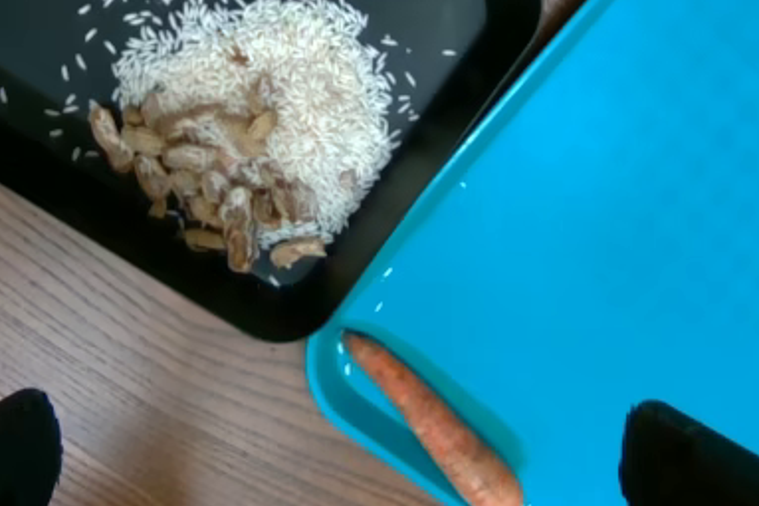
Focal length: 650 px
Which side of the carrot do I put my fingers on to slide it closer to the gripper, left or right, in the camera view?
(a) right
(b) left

a

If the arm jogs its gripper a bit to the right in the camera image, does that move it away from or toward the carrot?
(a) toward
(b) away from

a

